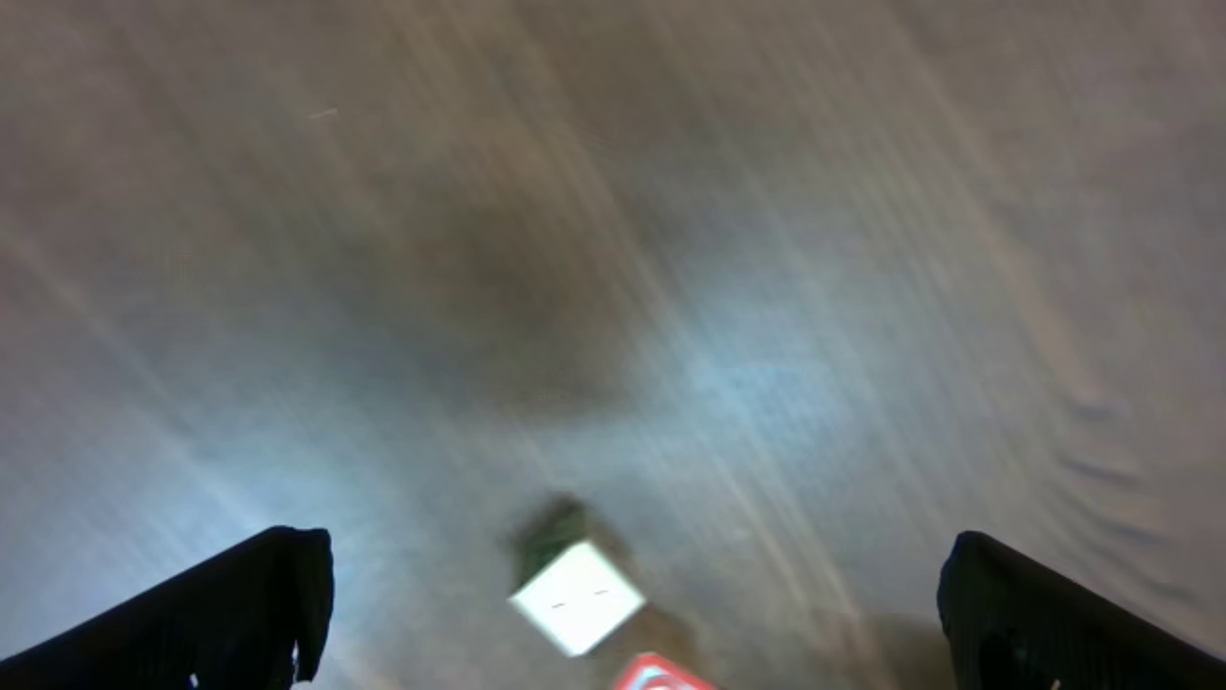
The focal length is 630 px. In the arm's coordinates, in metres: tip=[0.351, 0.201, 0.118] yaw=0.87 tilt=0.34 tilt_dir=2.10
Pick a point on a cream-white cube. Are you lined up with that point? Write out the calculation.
Cream-white cube: pixel (581, 597)
Spot straight below the gripper: (570, 395)
Gap right in the image ≈ 0.001 m
Gap up in the image ≈ -0.059 m
Image right, in the arm's axes = (cos(yaw), sin(yaw)) = (cos(0.87), sin(0.87)) = (0.645, 0.764)
Image up, in the arm's axes = (-sin(yaw), cos(yaw)) = (-0.764, 0.645)
Move = gap right · image right + gap up · image up = 0.001 · (0.645, 0.764) + (-0.059) · (-0.764, 0.645) = (0.046, -0.037) m
Target = tip + move = (0.351, 0.201) + (0.046, -0.037) = (0.397, 0.164) m
Length of the move = √(0.046² + (-0.037)²) = 0.059 m
Lined up (within 0.02 m)? 0.059 ≥ 0.02, so no
